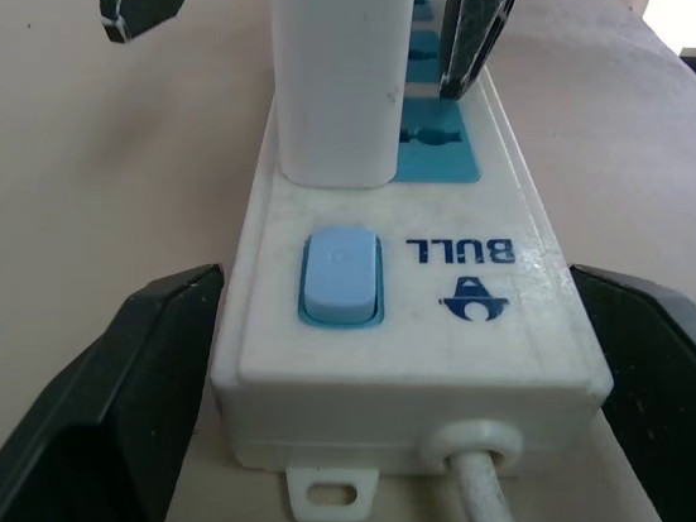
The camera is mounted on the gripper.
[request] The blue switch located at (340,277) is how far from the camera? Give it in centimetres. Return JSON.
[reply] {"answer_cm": 8.0}
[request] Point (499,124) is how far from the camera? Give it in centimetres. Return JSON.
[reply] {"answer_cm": 11.6}
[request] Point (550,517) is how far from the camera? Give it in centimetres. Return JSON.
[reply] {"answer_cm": 8.9}
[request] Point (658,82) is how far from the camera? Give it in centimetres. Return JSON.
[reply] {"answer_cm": 19.9}
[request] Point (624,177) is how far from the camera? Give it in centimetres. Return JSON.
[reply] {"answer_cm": 15.4}
